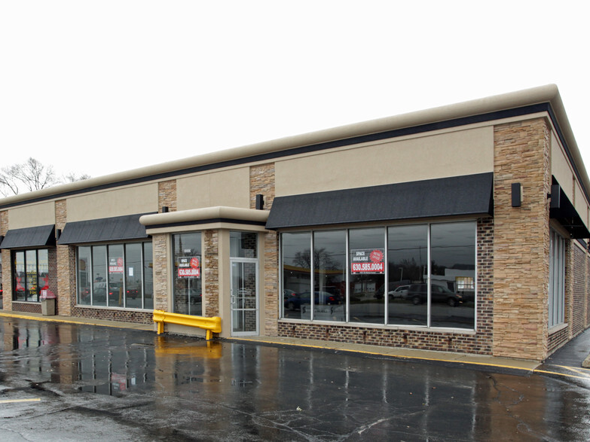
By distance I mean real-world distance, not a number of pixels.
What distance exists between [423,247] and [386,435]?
267 inches

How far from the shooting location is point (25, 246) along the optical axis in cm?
2329

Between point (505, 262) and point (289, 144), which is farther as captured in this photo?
point (289, 144)

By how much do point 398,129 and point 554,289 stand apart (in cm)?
656

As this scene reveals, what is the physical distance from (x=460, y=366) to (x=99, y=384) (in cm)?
719

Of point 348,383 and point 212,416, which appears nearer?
point 212,416

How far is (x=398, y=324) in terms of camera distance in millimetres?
12807

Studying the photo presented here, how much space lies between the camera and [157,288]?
641 inches

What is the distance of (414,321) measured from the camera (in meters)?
12.6

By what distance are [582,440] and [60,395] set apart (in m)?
7.54

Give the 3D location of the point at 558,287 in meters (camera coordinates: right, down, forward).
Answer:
(7.81, 1.97, 15.53)

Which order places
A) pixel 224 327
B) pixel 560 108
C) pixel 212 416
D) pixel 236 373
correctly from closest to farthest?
1. pixel 212 416
2. pixel 236 373
3. pixel 560 108
4. pixel 224 327

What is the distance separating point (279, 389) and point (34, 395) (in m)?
4.04

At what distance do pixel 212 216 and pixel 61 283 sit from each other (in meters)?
11.4

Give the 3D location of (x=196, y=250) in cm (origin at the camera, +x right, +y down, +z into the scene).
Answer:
(-301, 89, 1531)

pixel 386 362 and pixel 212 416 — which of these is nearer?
pixel 212 416

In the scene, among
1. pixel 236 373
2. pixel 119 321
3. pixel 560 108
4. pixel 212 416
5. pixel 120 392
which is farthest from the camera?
pixel 119 321

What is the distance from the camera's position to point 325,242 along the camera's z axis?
1422cm

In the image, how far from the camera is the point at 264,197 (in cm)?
1571

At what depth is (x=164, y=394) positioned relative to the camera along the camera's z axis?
8.32 meters

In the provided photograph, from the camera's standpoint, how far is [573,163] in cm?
1637

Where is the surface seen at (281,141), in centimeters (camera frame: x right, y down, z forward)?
(-41, -237, 1521)

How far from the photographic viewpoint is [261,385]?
904 centimetres
